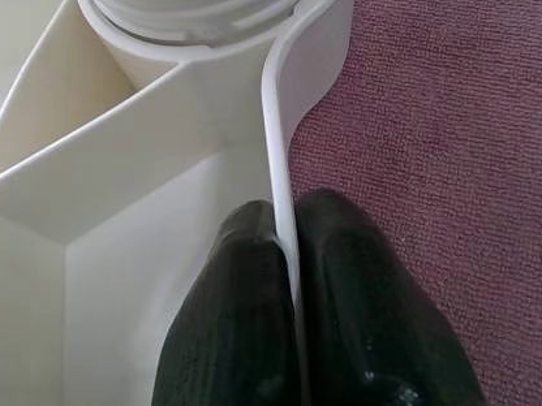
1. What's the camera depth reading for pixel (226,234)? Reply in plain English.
Pixel (226,234) is at a depth of 8.1 cm.
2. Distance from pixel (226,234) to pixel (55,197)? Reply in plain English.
Between pixel (55,197) and pixel (226,234), the distance is 6.3 cm.
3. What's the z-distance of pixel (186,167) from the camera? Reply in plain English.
Looking through the camera, pixel (186,167) is about 13.7 cm away.
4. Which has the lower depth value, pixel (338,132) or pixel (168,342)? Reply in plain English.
Of pixel (338,132) and pixel (168,342), the lower depth value goes to pixel (168,342).
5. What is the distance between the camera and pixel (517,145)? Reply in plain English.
The camera depth at pixel (517,145) is 12.4 cm.
